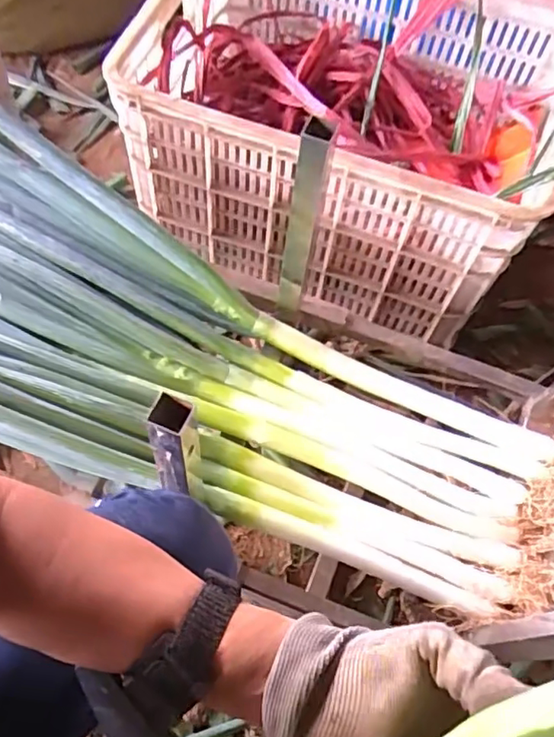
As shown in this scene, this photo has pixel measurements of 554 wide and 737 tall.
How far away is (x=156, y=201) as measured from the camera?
845 millimetres

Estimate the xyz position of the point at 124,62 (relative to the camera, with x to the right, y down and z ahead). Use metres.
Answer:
(-0.172, -0.324, 0.721)

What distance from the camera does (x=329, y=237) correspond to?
2.604ft

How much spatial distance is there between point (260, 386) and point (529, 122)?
530mm

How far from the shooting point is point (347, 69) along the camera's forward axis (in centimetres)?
85.8

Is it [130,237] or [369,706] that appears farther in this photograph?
[130,237]

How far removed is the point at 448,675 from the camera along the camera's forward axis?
237 mm

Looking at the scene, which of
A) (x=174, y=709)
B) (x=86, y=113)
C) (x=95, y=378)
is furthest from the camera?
(x=86, y=113)

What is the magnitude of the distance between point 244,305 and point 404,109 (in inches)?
15.43

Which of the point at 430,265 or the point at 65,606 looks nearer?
the point at 65,606

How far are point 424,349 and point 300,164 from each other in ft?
0.82

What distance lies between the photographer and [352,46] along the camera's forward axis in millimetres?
868

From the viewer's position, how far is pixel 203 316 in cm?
67.7

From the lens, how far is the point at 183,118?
0.70 meters

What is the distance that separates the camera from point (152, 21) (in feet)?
2.37

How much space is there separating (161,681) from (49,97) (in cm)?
106.8

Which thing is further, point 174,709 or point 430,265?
point 430,265

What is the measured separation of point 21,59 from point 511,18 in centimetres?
77.9

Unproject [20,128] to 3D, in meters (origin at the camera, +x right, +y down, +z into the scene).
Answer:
(-0.246, -0.218, 0.599)

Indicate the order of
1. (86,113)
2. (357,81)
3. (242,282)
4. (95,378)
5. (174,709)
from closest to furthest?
(174,709) < (95,378) < (242,282) < (357,81) < (86,113)

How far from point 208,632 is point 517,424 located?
0.49m

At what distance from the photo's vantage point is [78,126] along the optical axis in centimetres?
109.4

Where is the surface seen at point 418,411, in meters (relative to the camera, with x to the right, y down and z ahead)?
(0.153, 0.055, 0.663)
